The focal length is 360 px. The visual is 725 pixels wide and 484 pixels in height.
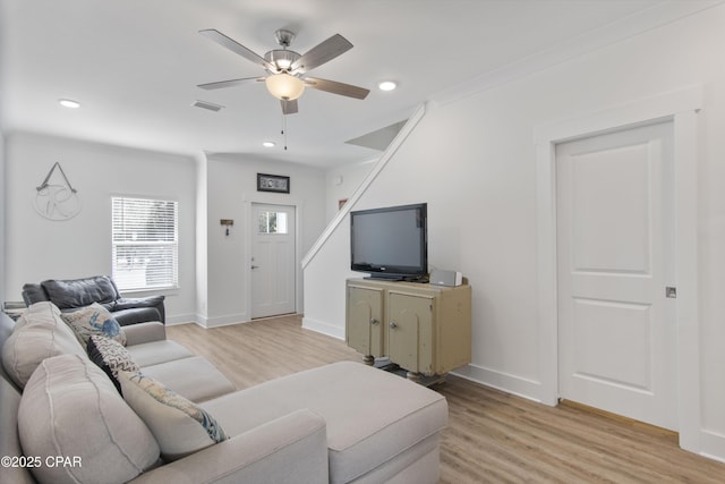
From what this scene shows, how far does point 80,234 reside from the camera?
15.8 feet

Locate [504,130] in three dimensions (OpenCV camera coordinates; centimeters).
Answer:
(116, -90, 296)

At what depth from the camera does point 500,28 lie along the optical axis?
7.77ft

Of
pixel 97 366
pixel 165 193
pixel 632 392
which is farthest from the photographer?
pixel 165 193

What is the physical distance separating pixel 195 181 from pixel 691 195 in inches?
232

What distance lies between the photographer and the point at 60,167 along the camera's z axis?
4.68 metres

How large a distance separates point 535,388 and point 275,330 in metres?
3.44

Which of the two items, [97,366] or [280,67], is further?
[280,67]

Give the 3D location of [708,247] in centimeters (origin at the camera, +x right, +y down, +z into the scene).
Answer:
(194, 3, 204)

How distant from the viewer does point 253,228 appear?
19.2 ft

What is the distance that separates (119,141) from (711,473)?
6.33 metres

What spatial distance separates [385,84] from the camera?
3152mm

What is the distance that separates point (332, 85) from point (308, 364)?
258 cm

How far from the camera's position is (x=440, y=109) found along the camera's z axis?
3436 mm

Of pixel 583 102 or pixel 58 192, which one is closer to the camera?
pixel 583 102

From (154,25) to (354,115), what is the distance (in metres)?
2.01

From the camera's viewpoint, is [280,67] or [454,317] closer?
[280,67]

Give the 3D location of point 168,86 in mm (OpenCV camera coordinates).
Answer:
(-1690, -1350, 3160)

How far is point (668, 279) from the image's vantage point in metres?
2.24

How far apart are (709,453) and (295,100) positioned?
3.31m

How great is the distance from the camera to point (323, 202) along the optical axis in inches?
262

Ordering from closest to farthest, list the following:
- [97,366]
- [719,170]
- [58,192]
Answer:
[97,366] → [719,170] → [58,192]

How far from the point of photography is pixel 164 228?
219 inches
